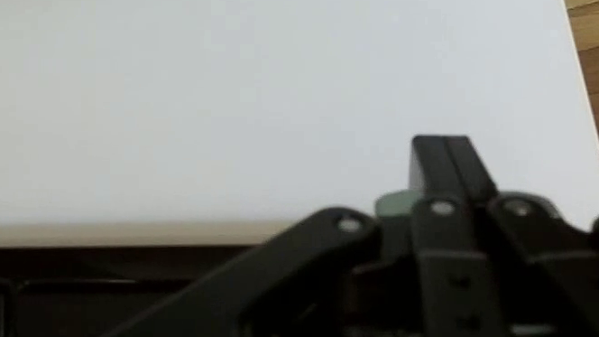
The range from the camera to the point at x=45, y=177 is 26.8 cm.
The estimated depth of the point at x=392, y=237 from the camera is 12.8 cm.
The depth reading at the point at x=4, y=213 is 27.0 cm.
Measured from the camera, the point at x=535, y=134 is 25.6 cm away.
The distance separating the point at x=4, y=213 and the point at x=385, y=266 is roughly 19.9 cm.
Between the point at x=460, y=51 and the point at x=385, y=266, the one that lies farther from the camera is the point at x=460, y=51.
